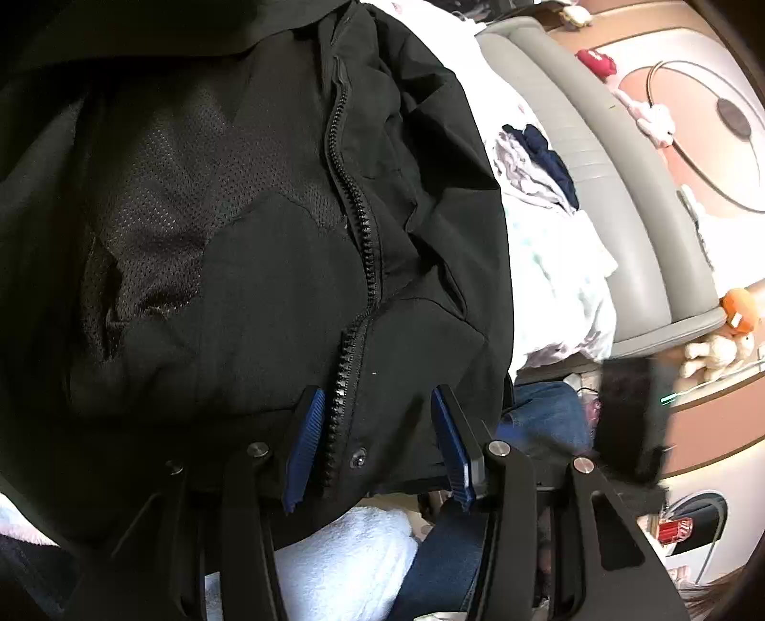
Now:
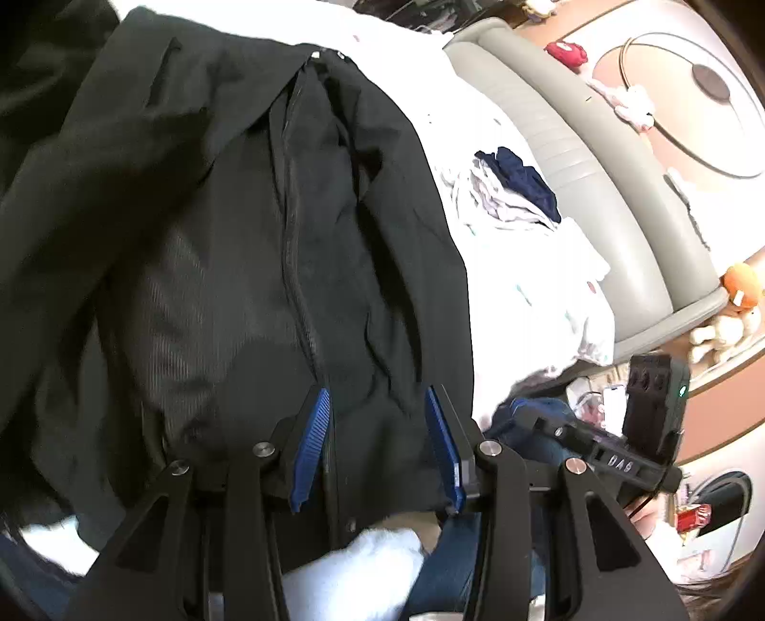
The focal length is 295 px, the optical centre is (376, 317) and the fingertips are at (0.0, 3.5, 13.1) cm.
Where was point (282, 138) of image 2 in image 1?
[331, 46]
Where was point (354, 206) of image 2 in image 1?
[399, 120]
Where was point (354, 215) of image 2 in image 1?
[398, 127]
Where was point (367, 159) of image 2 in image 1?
[415, 87]
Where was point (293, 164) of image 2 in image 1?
[341, 64]
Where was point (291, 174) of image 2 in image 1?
[339, 70]
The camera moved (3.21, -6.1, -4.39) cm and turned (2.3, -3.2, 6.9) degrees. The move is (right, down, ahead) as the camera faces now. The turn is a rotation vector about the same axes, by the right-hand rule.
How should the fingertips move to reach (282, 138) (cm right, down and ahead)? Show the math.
In image 1: (331, 46)
Lens distortion: too large to triangulate
Estimated depth ≈ 23.3 cm
Right of the camera ≈ -9.0 cm
Down from the camera ≈ -17.1 cm
Offset = (right, down, depth) - fingertips = (-9.0, -17.1, 23.3) - (0.0, 3.5, 13.1) = (-9.0, -20.6, 10.2) cm
Between the fingers? no
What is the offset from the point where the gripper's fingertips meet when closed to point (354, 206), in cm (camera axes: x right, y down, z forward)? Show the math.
In image 1: (399, 120)
Lens distortion: too large to triangulate
Estimated depth ≈ 26.2 cm
Right of the camera ≈ -2.1 cm
Down from the camera ≈ -10.4 cm
Offset = (right, down, depth) - fingertips = (-2.1, -10.4, 26.2) - (0.0, 3.5, 13.1) = (-2.1, -13.9, 13.1) cm
Between the fingers? no
